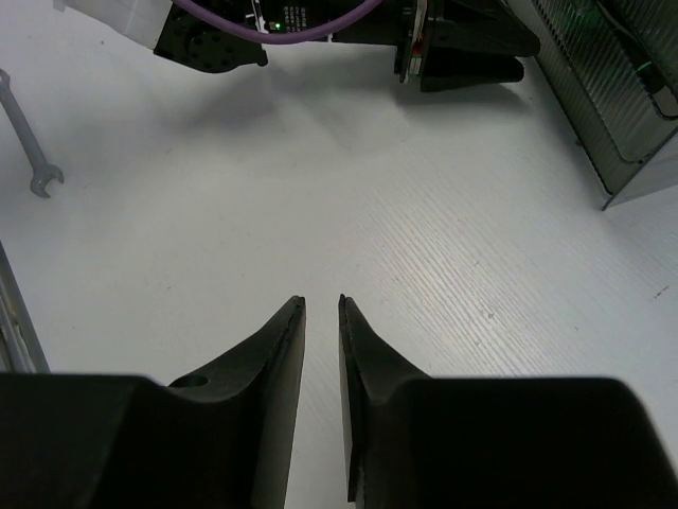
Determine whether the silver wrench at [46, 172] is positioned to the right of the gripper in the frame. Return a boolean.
False
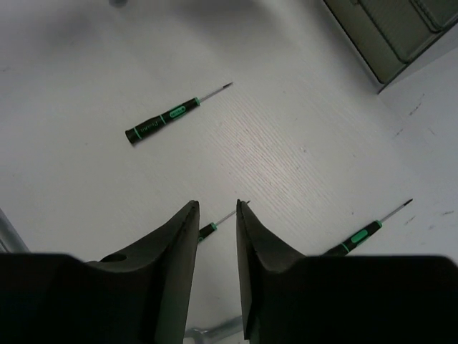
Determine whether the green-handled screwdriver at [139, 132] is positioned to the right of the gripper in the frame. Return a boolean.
False
